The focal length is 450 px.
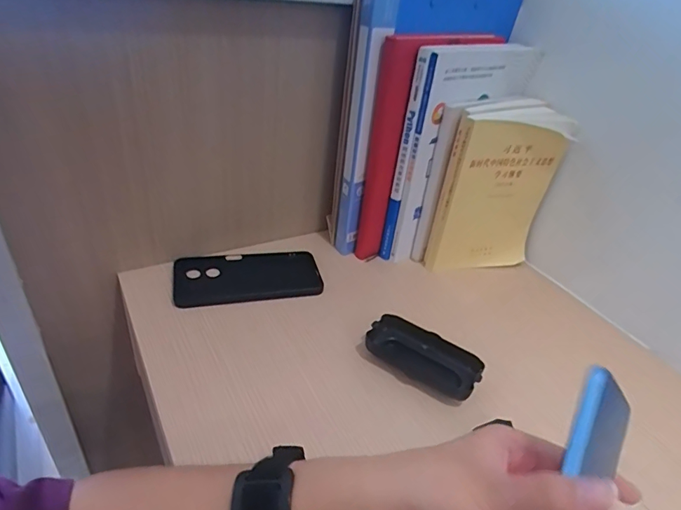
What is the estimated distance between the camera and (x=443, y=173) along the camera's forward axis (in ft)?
1.749

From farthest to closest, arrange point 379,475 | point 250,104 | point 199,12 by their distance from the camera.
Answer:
point 250,104
point 199,12
point 379,475

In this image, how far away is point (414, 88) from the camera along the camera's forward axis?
47.8 cm

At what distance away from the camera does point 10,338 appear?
0.481 m

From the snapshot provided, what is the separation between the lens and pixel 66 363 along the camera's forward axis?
0.520 m

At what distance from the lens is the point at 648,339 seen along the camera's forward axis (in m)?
0.556

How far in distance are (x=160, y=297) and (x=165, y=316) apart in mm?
23

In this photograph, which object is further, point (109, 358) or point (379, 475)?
point (109, 358)

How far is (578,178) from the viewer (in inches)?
22.14

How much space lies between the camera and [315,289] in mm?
525

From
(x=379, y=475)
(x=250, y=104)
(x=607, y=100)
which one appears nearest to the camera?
(x=379, y=475)

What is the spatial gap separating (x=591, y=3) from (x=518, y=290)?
35.1cm

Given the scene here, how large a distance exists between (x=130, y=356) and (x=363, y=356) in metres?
0.298

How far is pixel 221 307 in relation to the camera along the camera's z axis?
19.16 inches

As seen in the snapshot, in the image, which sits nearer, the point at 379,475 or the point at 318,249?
the point at 379,475

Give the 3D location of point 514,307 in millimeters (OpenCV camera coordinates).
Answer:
(209, 63, 540)

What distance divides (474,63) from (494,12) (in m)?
0.095

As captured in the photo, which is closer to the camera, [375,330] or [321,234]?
[375,330]

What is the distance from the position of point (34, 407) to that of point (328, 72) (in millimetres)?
525

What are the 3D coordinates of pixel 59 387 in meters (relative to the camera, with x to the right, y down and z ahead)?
(-0.334, 0.157, 0.534)

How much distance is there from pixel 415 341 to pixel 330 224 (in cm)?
21.6

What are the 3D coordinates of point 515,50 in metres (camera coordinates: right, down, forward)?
(0.203, -0.238, 0.523)

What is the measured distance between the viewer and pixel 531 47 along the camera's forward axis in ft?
1.807
